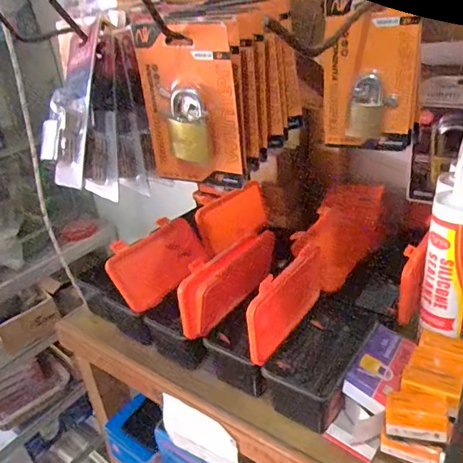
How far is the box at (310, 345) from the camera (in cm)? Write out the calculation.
Edge pixels: (357, 272), (284, 416)
Real span ≈ 18.0 cm
Span in pixels = √((357 - 284)² + (416 - 272)²) = 161 px
Focal length ≈ 440 px
Distance = focal length · real span / span in pixels = 440 · 18.0 / 161 = 49.2 cm
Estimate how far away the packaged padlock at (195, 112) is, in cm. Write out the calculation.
Edge pixels: (179, 23), (202, 182)
Real span ≈ 10.5 cm
Span in pixels = √((202 - 179)² + (182 - 23)²) = 161 px
Distance = focal length · real span / span in pixels = 440 · 10.5 / 161 = 28.7 cm
